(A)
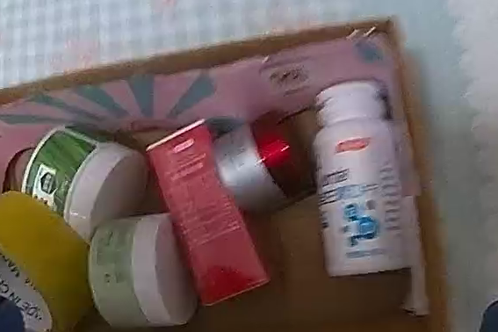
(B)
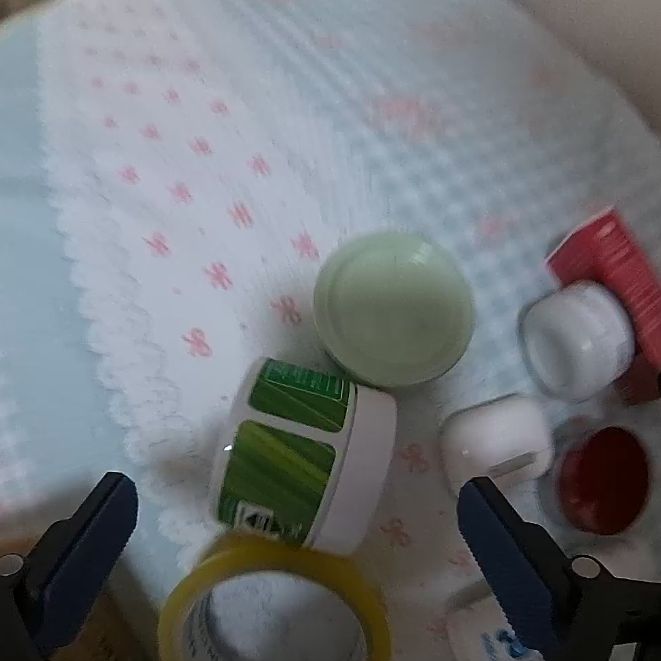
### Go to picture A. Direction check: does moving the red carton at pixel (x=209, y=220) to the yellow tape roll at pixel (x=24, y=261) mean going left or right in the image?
left

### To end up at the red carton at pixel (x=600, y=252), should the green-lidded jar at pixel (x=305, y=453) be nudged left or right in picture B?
right

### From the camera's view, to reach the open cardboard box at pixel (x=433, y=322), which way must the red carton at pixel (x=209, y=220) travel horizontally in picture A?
right

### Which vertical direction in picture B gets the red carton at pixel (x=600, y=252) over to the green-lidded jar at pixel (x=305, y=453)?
down

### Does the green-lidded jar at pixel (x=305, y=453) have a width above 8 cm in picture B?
no

